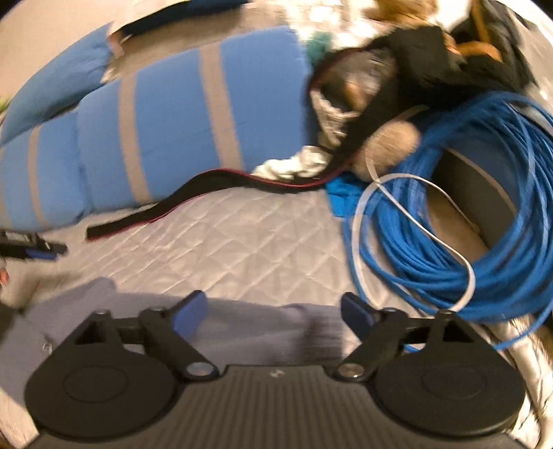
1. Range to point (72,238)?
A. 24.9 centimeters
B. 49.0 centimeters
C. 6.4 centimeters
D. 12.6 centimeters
B. 49.0 centimeters
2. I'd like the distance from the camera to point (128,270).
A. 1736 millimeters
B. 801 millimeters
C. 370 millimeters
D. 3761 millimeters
C. 370 millimeters
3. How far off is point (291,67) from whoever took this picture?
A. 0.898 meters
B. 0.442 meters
B. 0.442 meters
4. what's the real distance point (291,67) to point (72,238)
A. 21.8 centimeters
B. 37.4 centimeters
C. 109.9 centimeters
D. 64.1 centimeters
D. 64.1 centimeters
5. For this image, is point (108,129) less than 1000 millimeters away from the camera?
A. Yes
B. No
A. Yes
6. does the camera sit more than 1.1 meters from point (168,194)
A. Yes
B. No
B. No
